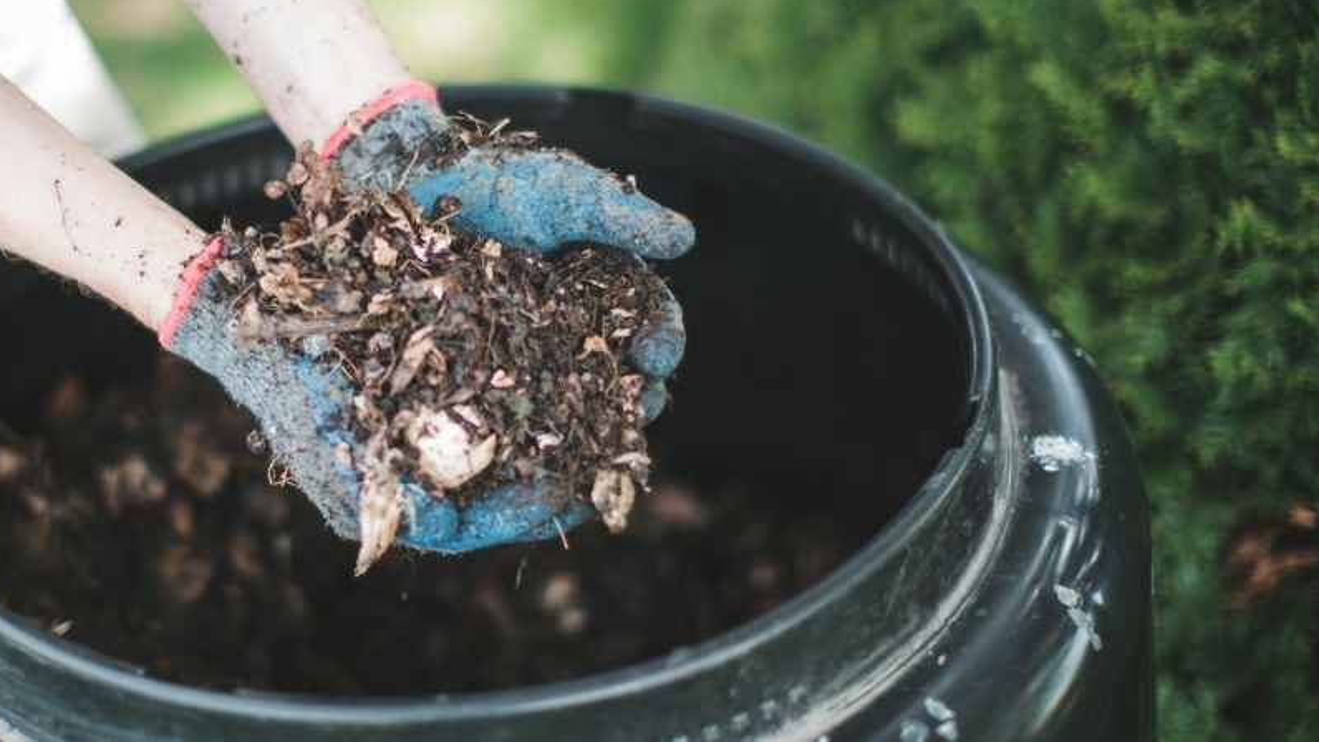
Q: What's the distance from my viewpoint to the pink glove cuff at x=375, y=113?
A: Depth: 1175 mm.
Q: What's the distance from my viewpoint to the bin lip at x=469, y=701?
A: Depth: 893 mm.
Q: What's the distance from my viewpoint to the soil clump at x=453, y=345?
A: Depth: 1041 mm.
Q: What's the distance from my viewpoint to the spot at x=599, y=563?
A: Depth: 1537 mm.
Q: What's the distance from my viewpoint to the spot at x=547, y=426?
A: Depth: 1045 mm.
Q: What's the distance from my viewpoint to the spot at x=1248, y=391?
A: Depth: 1304 mm.
